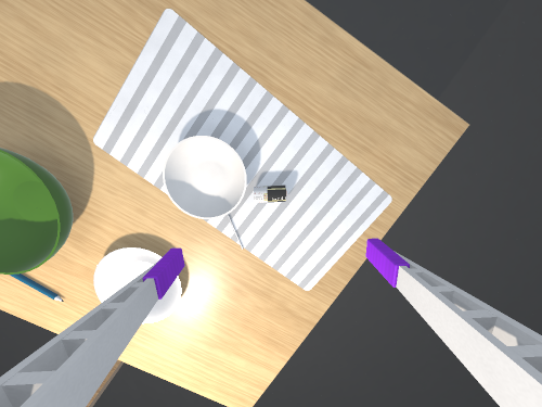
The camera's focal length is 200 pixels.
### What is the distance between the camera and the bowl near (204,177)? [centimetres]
Approx. 32.4 centimetres.

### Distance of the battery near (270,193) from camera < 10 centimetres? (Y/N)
N.

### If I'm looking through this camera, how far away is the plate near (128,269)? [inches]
Approx. 14.2 inches.

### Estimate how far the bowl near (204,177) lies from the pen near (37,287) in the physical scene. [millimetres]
Approx. 365 millimetres.

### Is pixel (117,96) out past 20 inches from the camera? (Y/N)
N.

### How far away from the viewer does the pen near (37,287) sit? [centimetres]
Approx. 36.3 centimetres.

